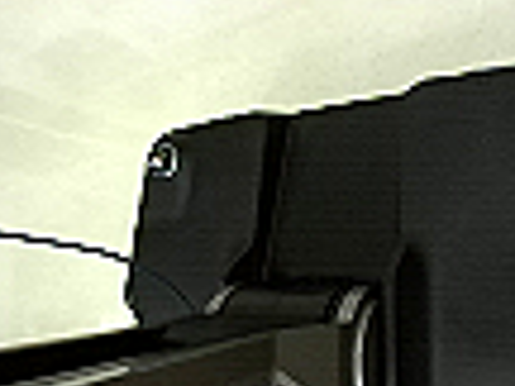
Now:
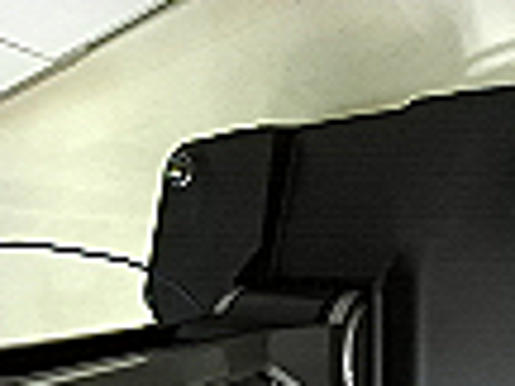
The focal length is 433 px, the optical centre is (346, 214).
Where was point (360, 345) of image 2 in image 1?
[370, 347]
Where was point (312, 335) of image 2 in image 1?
[318, 336]
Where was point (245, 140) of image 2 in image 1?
[235, 128]
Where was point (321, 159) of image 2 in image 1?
[319, 147]
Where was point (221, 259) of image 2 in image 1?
[212, 257]
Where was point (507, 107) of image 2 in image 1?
out of view
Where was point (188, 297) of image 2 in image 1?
[176, 299]
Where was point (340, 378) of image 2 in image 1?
[350, 384]
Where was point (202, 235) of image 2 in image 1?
[190, 231]
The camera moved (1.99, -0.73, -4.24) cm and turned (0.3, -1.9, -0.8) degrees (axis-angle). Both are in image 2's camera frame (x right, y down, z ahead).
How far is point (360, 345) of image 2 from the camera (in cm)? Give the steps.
In image 1: (370, 347)
Lens distortion: small
Without the rotation = (370, 347) rotated by (-0.3, 1.9, 0.8) degrees = (383, 350)
Parallax in x = 383 − 360 = 23 px
Pixels from centre = 383 − 346 = 37 px
Depth = (focal length × move right − pixels from centre × move ahead) ÷ parallax = (433 × 1.99 − 37 × (-4.24)) ÷ 23 = (861.67 − (-156.88)) ÷ 23 = 1018.55 ÷ 23 = 44.3 cm
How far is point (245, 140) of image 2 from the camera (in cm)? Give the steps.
In image 1: (235, 128)
Lens distortion: small
Without the rotation = (235, 128) rotated by (-0.3, 1.9, 0.8) degrees = (251, 130)
Parallax in y = 130 − 140 = -10 px
Pixels from centre = 130 − 214 = -84 px
Depth = (focal length × move down − pixels from centre × move ahead) ÷ parallax = (433 × (-0.73) − (-84) × (-4.24)) ÷ (-10) = (-316.09 − 356.16) ÷ (-10) = -672.25 ÷ (-10) = 67.2 cm
